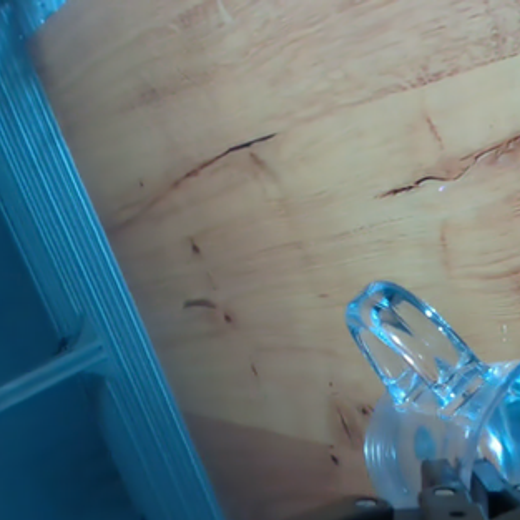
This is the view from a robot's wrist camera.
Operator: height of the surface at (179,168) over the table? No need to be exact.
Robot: ~0 mm
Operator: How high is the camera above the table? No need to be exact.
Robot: ~327 mm
